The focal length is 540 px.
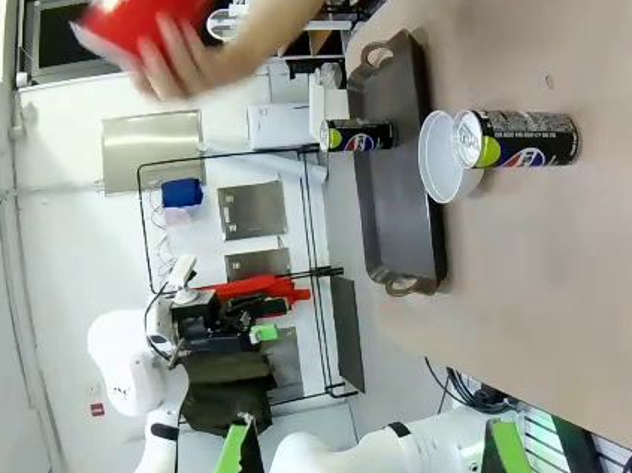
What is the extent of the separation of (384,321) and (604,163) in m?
0.657

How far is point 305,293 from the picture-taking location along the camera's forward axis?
13.351ft

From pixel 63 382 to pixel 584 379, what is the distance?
13.294ft

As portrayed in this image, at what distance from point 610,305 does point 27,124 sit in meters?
4.113

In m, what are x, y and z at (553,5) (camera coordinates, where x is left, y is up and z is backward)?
(-0.226, 0.233, -0.465)

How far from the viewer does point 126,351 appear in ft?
2.654

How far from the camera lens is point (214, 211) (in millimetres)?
3922

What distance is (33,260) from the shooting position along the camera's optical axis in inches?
144.86

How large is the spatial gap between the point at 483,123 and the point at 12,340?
3.742 m

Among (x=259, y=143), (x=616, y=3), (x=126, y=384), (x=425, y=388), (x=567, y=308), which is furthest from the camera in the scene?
(x=259, y=143)

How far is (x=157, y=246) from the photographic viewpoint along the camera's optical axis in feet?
12.660

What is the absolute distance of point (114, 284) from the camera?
12.497 ft

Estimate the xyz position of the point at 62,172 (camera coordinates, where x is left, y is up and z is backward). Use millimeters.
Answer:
(1870, 502, -3699)

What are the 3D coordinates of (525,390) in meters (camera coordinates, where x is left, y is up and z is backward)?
(-0.246, -0.180, -0.589)

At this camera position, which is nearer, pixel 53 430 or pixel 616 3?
pixel 616 3

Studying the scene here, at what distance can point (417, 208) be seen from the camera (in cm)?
79.9

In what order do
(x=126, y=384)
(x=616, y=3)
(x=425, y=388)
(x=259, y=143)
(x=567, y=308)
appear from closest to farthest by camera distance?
1. (x=616, y=3)
2. (x=567, y=308)
3. (x=126, y=384)
4. (x=425, y=388)
5. (x=259, y=143)

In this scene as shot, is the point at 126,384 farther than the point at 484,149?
Yes

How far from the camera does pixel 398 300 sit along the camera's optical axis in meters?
0.957

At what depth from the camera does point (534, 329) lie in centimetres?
56.5

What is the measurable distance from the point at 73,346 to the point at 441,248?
3707 millimetres

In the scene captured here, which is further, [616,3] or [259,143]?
[259,143]

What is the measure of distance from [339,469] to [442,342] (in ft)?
0.872
